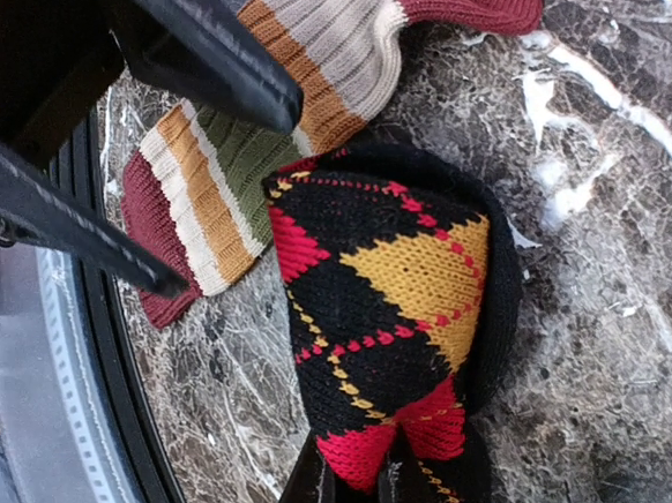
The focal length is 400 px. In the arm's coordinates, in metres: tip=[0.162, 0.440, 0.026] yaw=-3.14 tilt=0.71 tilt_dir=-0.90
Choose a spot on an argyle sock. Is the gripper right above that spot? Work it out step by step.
Argyle sock: pixel (397, 262)
Spot straight below the gripper: (384, 425)
Gap right in the picture ≈ 0.020 m
Gap up in the picture ≈ 0.047 m
Picture right, in the arm's axes = (cos(yaw), sin(yaw)) = (cos(-3.14), sin(-3.14)) = (-1.000, -0.002)
Picture up, in the arm's axes = (-sin(yaw), cos(yaw)) = (0.002, -1.000)
Move = gap right × picture right + gap up × picture up = 0.020 × (-1.000, -0.002) + 0.047 × (0.002, -1.000) = (-0.020, -0.047) m
Target = tip + move = (0.162, 0.440) + (-0.020, -0.047) = (0.142, 0.393) m
Distance to move = √((-0.020)² + (-0.047)²) = 0.051 m
Lined up (within 0.02 m)? 0.051 ≥ 0.02, so no
